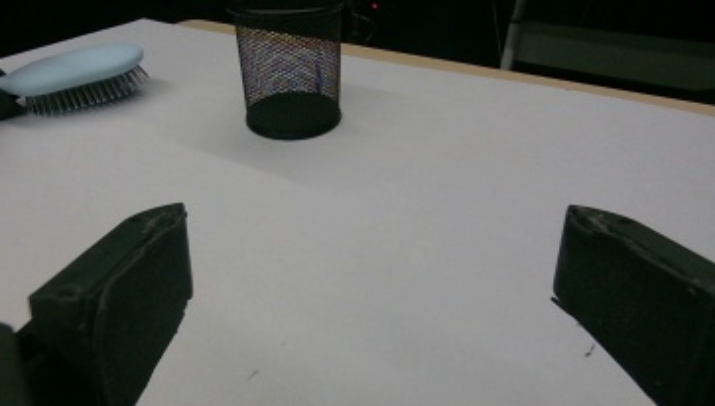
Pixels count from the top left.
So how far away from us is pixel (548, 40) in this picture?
153.9 centimeters or so.

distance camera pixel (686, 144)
I'd say 34.4 centimeters.

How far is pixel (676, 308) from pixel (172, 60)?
My estimate is 53.2 centimeters.

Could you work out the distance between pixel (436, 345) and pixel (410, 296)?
Approximately 2.9 centimeters.

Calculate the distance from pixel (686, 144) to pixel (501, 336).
I'd say 26.1 centimeters.

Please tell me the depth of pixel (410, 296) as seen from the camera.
It's 21.6 centimeters away.

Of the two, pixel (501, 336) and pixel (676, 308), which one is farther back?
The more distant is pixel (501, 336).

